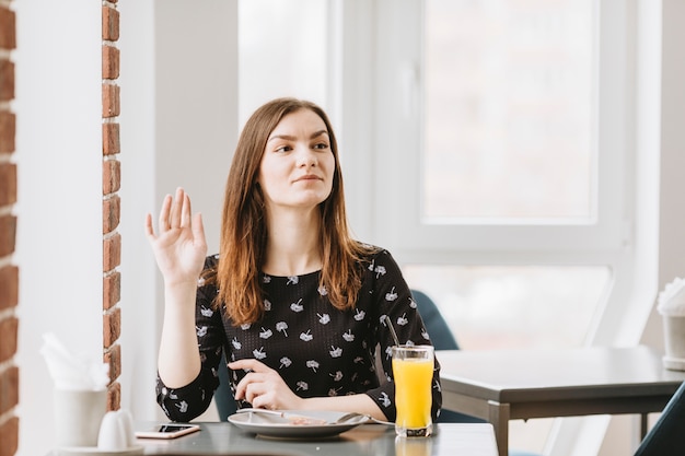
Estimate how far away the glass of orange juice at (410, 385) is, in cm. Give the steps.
Edges: (413, 345), (413, 436)
Actual size parallel to the image plane ≈ 15.3 cm
Size in pixels = 436 - 345 = 91 px
Focal length ≈ 1720 px
Depth = focal length · actual size / size in pixels = 1720 · 15.3 / 91 = 289.2 cm
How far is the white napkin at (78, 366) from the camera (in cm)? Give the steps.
Edges: (40, 351), (106, 389)
Actual size parallel to the image plane ≈ 11.6 cm
Size in pixels = √((106 - 40)² + (389 - 351)²) = 76 px
Depth = focal length · actual size / size in pixels = 1720 · 11.6 / 76 = 262.5 cm
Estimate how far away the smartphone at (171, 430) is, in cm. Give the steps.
Edges: (135, 430), (200, 430)
Actual size parallel to the image plane ≈ 10.8 cm
Size in pixels = 200 - 135 = 65 px
Depth = focal length · actual size / size in pixels = 1720 · 10.8 / 65 = 285.8 cm
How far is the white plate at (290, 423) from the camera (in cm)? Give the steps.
Edges: (228, 419), (364, 424)
Actual size parallel to the image plane ≈ 22.3 cm
Size in pixels = √((364 - 228)² + (424 - 419)²) = 136 px
Depth = focal length · actual size / size in pixels = 1720 · 22.3 / 136 = 282.0 cm
